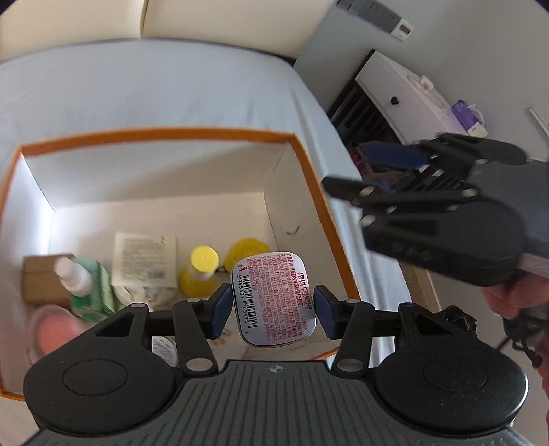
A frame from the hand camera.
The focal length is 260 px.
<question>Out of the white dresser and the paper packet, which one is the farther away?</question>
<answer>the white dresser</answer>
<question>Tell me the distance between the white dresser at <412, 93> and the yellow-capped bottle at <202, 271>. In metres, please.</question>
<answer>approximately 0.75 meters</answer>
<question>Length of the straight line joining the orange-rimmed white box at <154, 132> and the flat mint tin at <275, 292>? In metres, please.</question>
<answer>approximately 0.18 meters</answer>
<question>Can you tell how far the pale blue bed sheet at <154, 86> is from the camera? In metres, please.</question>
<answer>approximately 0.39 meters</answer>
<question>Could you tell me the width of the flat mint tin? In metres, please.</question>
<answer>approximately 0.04 meters</answer>
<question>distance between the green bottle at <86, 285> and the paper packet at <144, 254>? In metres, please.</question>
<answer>approximately 0.08 meters</answer>
